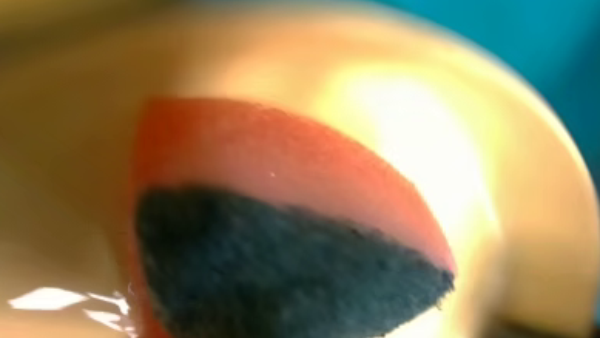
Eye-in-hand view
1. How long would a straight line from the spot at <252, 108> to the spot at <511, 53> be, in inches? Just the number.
2.2
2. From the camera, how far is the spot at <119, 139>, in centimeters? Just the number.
8.6
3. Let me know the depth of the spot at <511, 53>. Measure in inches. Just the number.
4.4
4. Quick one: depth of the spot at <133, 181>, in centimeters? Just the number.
8.8
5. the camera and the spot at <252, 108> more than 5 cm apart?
Yes.
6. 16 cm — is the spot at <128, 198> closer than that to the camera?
Yes.
